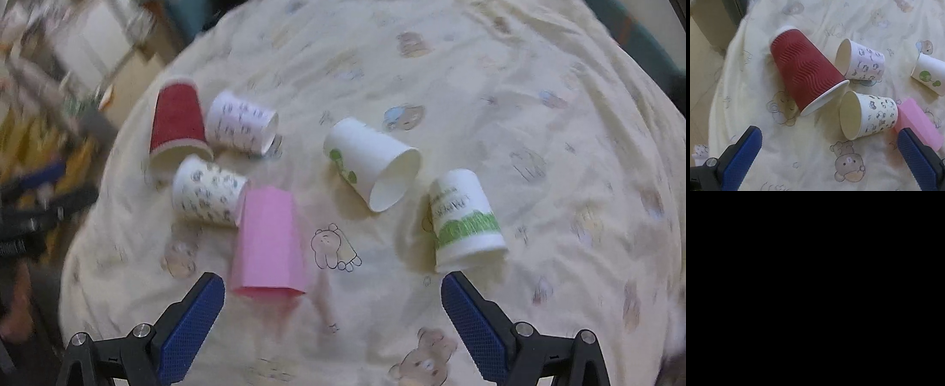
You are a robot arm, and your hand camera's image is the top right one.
[INFO] the ribbed red cup @ (805, 72)/the green tree @ (924, 76) farther from lens: green tree
[INFO] the bear-print cup @ (867, 114) depth from viewpoint (centimetres): 19.8
[INFO] viewer distance to the pink cup @ (919, 124) (centimetres): 20.8
